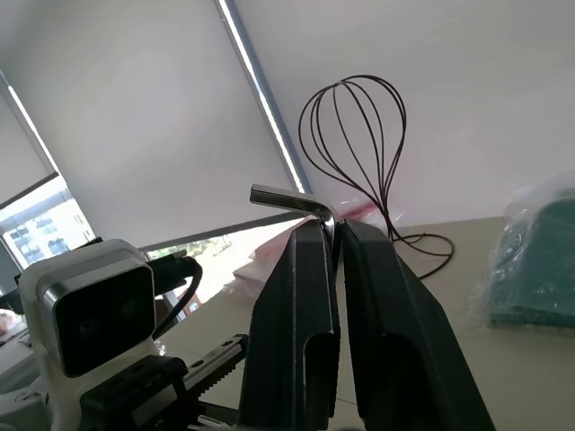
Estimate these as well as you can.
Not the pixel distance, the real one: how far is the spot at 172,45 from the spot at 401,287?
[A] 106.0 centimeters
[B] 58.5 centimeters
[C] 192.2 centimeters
[A] 106.0 centimeters

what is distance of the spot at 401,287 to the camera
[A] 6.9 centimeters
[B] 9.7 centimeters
[A] 6.9 centimeters

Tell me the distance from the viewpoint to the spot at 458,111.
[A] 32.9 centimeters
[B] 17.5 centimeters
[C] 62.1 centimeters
[C] 62.1 centimeters

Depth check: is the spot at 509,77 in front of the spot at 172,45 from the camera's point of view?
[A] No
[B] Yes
[B] Yes

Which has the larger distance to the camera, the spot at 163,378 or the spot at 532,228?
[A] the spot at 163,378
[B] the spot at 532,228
[B] the spot at 532,228

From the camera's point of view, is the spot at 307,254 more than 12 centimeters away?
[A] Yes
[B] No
[B] No

